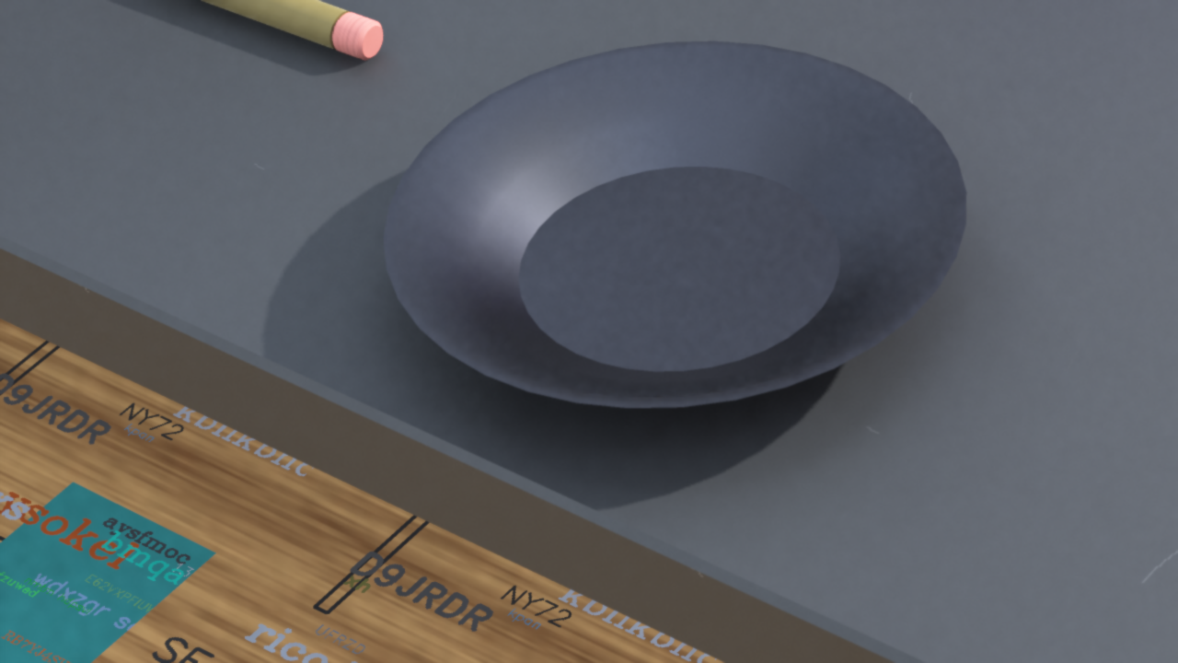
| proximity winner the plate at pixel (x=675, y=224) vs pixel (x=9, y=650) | plate at pixel (x=675, y=224) |
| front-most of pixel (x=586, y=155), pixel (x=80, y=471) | pixel (x=586, y=155) |
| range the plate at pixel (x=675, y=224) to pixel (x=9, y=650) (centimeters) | 92.9 |
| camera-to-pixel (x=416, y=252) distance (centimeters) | 101.5 |
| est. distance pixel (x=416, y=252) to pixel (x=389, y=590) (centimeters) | 90.8 |
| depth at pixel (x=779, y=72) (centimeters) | 105.7 |
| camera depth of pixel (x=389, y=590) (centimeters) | 191.2 |
